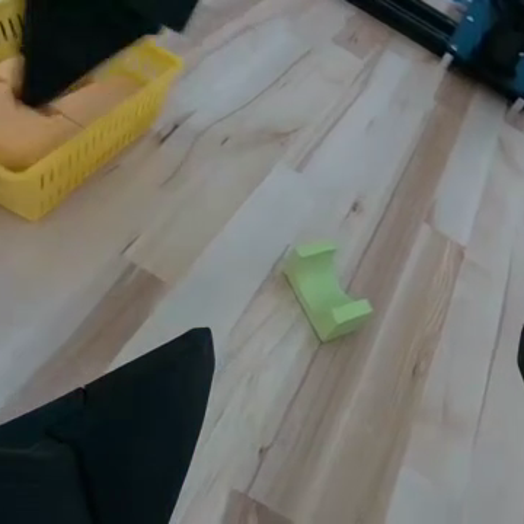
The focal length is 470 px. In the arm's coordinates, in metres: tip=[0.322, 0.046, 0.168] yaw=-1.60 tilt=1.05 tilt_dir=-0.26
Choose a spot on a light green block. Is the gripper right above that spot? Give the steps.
Light green block: at (336, 313)
Where the gripper would land: (220, 500)
Gap right in the picture ≈ 0.053 m
Gap up in the picture ≈ 0.105 m
Picture right, in the arm's axes = (cos(yaw), sin(yaw)) = (cos(-1.60), sin(-1.60)) = (-0.029, -1.000)
Picture up, in the arm's axes = (-sin(yaw), cos(yaw)) = (1.000, -0.029)
Move = gap right × picture right + gap up × picture up = 0.053 × (-0.029, -1.000) + 0.105 × (1.000, -0.029) = (0.103, -0.056) m
Goal = tip + move = (0.322, 0.046) + (0.103, -0.056) = (0.425, -0.010) m
Distance to move = √(0.103² + (-0.056)²) = 0.117 m
Lined up (within 0.02 m)? 0.117 ≥ 0.02, so no
